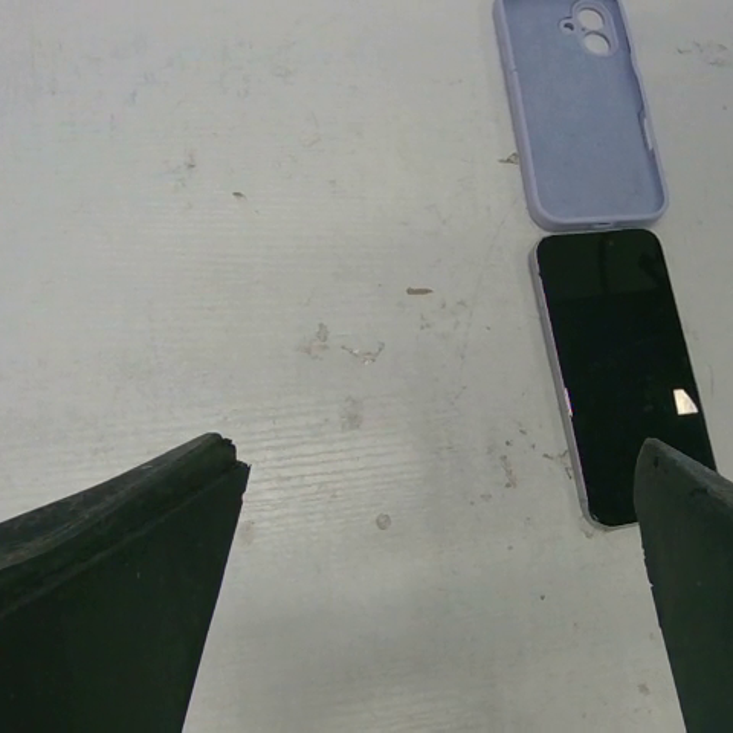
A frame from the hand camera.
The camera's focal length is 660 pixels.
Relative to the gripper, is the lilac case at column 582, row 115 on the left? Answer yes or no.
no
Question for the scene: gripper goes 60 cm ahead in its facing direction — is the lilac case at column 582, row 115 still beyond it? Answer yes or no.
no
